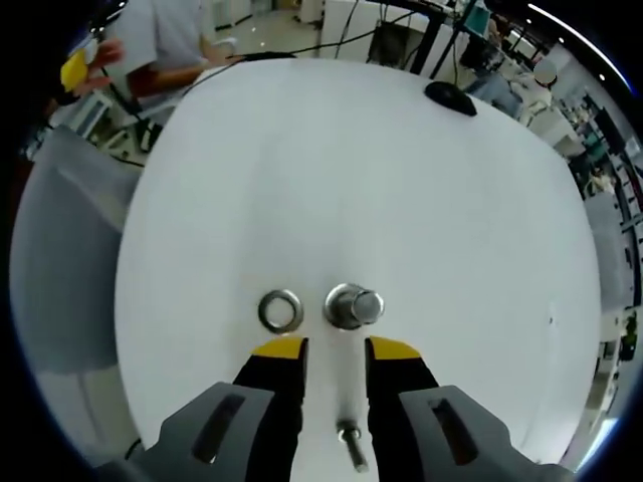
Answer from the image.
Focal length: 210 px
Operator: camera to point (469, 104) longer than camera to point (271, 313)? (Y/N)
Robot: Y
Operator: Point (170, 161) is further than point (481, 386) by how much? In m, please.
Robot: 0.042 meters, approximately.
Operator: Judging from the image, how far is point (469, 104) from point (170, 161)? In m, please.
Robot: It's about 0.470 meters.
Operator: From the camera, how far is point (353, 397)? In m, please.
Robot: That's 0.142 meters.
Operator: Based on this photo, what's the distance between point (481, 386) and point (235, 399)? In m, please.
Robot: My estimate is 0.241 meters.
Operator: Would you say point (235, 399) or point (482, 112) is farther from the camera?
Robot: Looks like point (482, 112).
